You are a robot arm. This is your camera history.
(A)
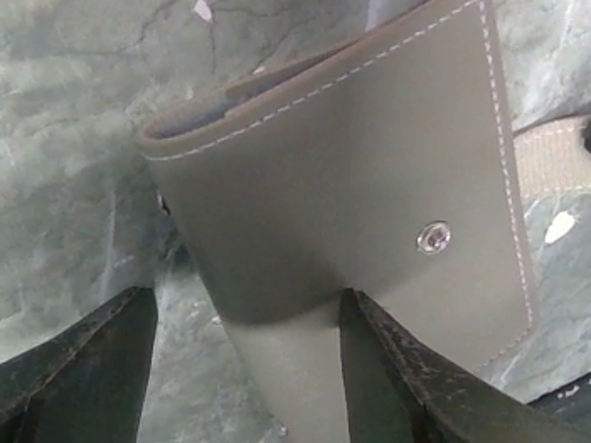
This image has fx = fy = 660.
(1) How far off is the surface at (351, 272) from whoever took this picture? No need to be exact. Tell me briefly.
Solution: Estimated at 6 inches.
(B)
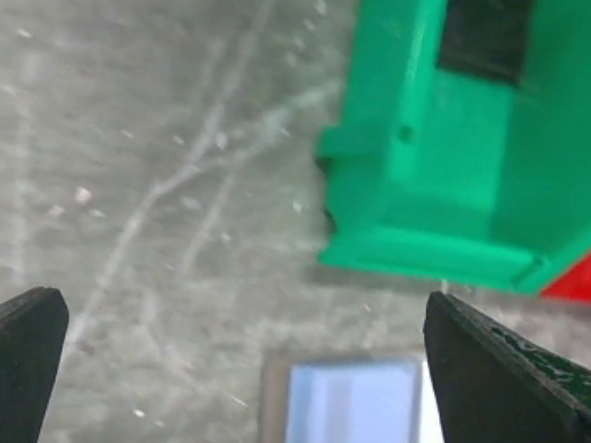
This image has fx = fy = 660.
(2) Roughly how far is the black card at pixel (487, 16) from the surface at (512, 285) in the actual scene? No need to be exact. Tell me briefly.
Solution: That's roughly 6 inches.
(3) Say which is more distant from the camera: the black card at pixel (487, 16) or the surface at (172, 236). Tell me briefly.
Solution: The black card at pixel (487, 16), by depth.
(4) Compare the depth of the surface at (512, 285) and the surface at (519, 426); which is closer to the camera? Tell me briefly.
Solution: The surface at (519, 426).
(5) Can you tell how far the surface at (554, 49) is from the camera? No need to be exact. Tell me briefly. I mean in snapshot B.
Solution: Maybe 14 inches.
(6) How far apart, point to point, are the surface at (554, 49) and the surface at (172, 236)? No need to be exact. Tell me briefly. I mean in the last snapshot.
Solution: Best guess: 9 inches.
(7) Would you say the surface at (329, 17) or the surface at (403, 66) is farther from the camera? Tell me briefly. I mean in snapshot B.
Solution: Farther: the surface at (329, 17)
